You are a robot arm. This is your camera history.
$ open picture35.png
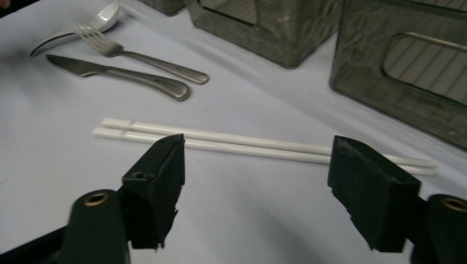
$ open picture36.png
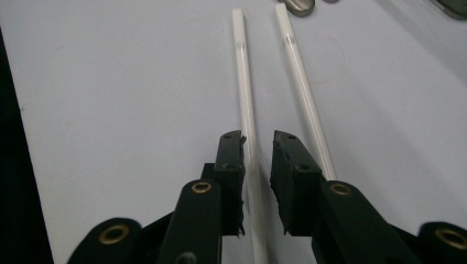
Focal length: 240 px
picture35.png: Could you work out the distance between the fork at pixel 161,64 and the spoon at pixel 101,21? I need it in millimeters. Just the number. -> 140
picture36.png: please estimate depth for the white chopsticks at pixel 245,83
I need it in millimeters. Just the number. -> 139
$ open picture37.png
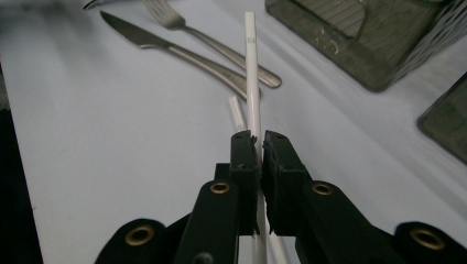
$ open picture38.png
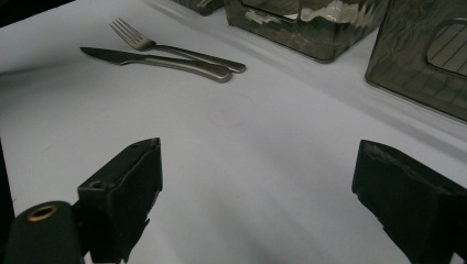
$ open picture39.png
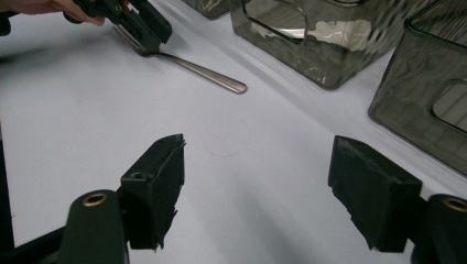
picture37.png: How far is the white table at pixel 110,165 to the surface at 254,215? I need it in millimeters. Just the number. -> 150
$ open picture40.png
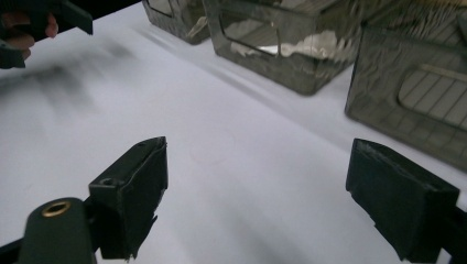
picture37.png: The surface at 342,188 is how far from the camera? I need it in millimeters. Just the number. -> 157
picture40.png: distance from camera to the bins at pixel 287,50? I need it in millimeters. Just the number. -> 205
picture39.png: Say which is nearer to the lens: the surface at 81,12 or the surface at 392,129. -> surface at 392,129
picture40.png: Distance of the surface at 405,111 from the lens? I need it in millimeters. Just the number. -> 156
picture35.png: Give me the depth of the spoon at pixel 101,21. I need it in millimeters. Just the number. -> 311
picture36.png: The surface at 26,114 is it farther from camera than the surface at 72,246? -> yep
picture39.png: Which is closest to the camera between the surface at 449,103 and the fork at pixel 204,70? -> surface at 449,103
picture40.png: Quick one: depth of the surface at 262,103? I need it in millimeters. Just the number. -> 226
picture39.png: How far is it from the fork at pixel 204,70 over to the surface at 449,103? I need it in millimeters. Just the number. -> 210
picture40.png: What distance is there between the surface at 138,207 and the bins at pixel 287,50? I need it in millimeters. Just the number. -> 180
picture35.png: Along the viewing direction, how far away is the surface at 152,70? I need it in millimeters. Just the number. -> 248
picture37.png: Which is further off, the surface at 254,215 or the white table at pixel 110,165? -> white table at pixel 110,165
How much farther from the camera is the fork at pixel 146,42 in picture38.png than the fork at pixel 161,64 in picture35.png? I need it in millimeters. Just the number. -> 53
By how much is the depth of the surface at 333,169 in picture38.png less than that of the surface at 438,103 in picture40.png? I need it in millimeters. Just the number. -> 45
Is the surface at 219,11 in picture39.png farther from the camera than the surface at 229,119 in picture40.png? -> yep
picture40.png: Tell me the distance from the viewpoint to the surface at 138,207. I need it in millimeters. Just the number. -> 70
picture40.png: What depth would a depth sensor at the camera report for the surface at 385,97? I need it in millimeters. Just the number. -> 161
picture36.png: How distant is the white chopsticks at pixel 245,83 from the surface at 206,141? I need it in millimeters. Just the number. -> 41
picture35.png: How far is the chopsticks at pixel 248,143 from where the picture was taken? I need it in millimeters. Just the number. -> 172
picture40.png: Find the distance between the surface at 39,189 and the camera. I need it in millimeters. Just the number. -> 202
